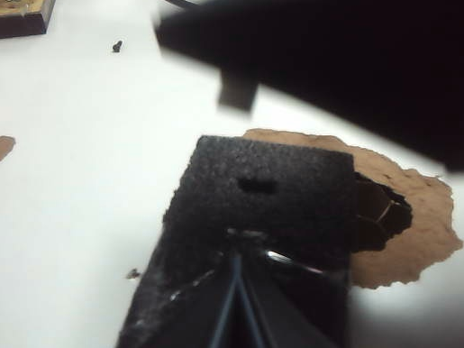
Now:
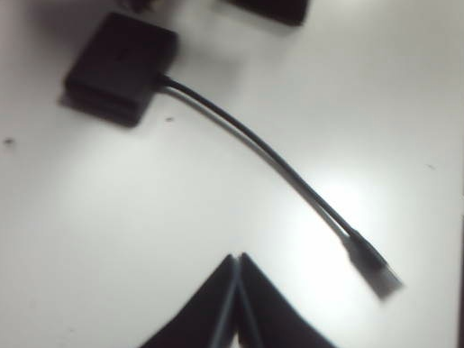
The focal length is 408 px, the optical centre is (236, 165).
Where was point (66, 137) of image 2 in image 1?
out of view
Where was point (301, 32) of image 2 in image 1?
out of view
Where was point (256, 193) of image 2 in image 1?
out of view
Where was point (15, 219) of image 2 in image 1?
out of view
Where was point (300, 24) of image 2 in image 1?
out of view
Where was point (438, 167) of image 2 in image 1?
out of view
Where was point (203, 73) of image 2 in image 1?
out of view
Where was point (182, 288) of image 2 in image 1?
out of view
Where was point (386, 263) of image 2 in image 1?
out of view
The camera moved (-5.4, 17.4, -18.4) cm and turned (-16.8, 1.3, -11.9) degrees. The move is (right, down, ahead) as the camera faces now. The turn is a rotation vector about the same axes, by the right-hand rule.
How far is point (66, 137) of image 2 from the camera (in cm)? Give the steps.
Same point in image 1: out of view, so can't triangulate
Depth ≈ 25.7 cm
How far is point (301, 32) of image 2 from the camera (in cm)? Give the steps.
Same point in image 1: out of view, so can't triangulate
Depth ≈ 32.2 cm
